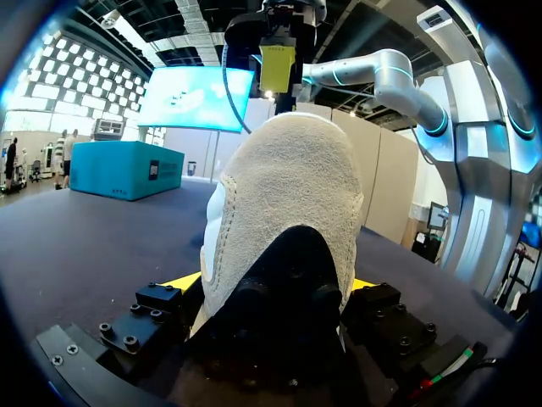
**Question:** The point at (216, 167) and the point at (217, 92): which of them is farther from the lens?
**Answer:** point at (216, 167)

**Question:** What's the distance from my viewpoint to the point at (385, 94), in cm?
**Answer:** 32.5

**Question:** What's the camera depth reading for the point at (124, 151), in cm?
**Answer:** 29.4

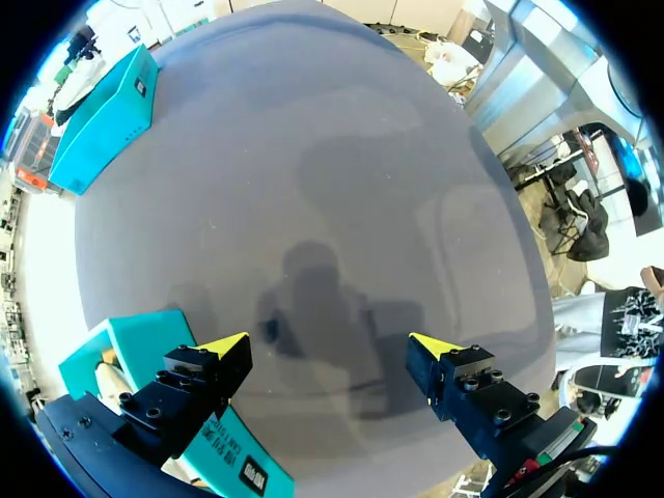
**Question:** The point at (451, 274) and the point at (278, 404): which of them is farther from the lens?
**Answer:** point at (451, 274)

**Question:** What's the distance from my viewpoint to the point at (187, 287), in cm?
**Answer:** 26.5

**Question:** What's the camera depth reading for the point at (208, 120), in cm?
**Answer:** 30.5

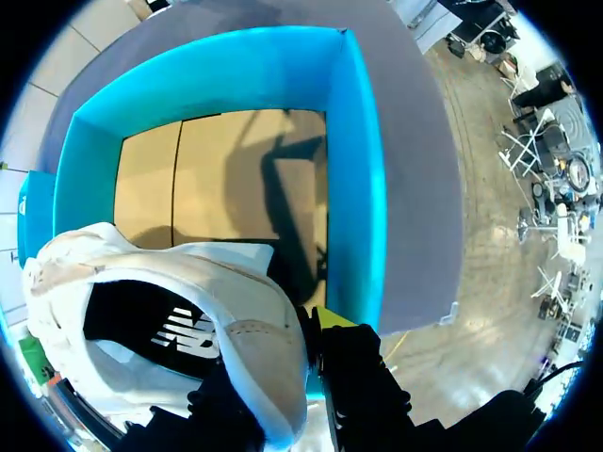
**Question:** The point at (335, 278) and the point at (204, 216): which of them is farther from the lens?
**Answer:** point at (204, 216)

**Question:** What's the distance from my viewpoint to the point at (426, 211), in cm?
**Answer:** 25.0

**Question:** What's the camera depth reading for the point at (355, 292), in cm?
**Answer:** 13.6

